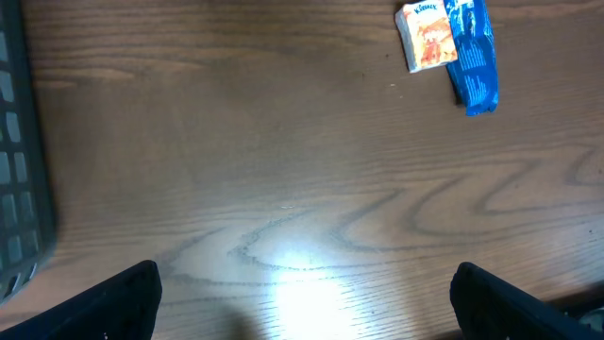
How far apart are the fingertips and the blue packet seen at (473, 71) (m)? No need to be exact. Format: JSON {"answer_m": 0.36}
